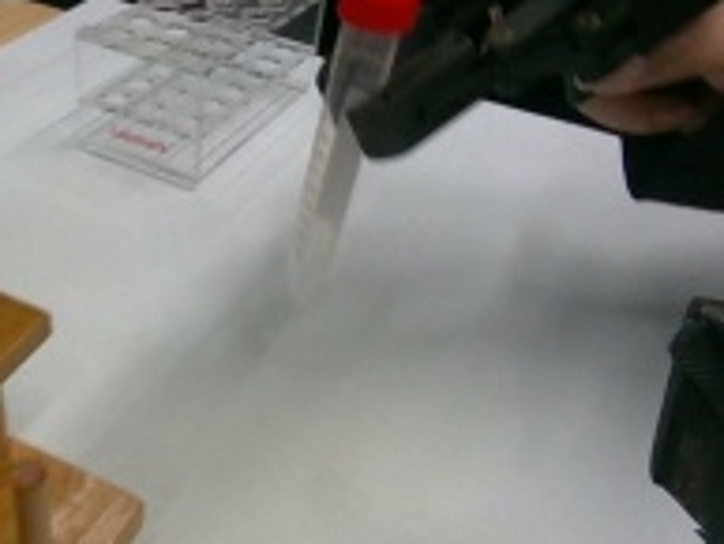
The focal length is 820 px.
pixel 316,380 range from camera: 35.0 cm
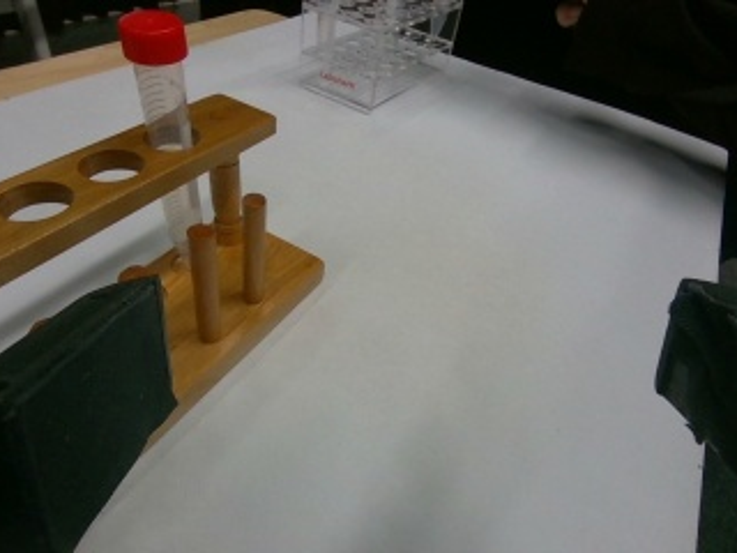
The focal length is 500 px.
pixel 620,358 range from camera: 26.2 cm
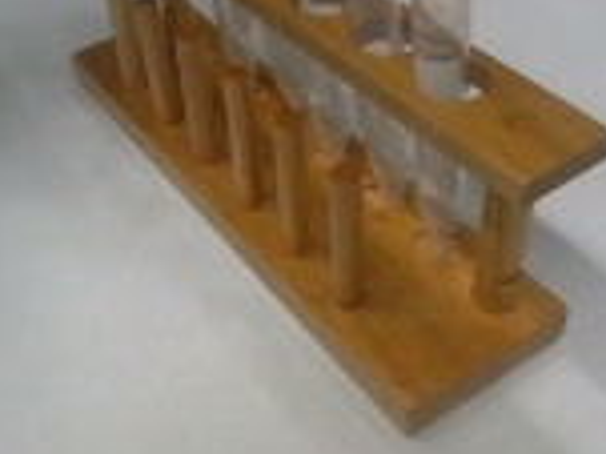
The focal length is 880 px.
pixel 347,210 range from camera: 25.8 cm
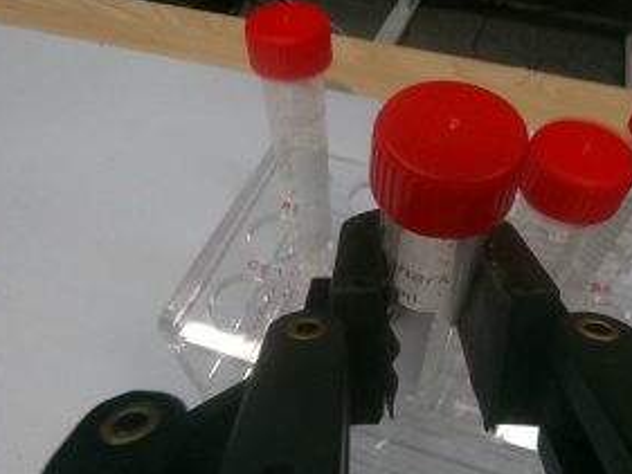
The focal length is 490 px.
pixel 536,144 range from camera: 8.9 cm
